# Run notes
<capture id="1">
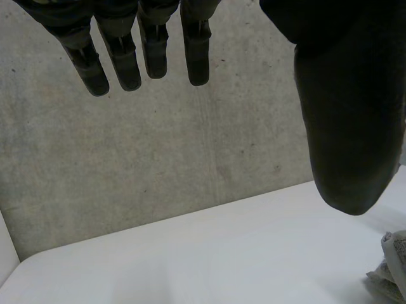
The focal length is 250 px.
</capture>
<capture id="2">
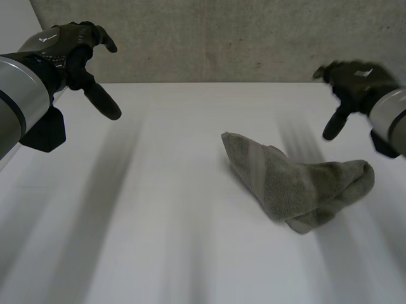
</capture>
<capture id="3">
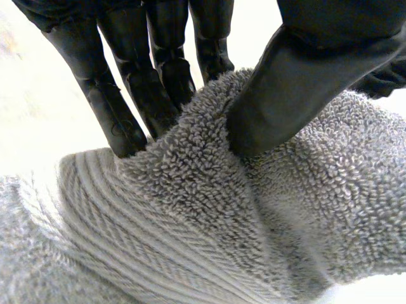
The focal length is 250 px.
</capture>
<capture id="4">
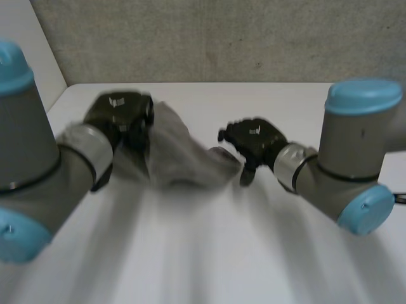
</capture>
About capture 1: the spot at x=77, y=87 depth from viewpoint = 62.1 centimetres
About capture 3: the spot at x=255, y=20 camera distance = 74.7 centimetres
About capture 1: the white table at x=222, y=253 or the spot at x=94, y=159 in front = the white table at x=222, y=253
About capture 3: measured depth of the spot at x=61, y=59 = 56.9 centimetres
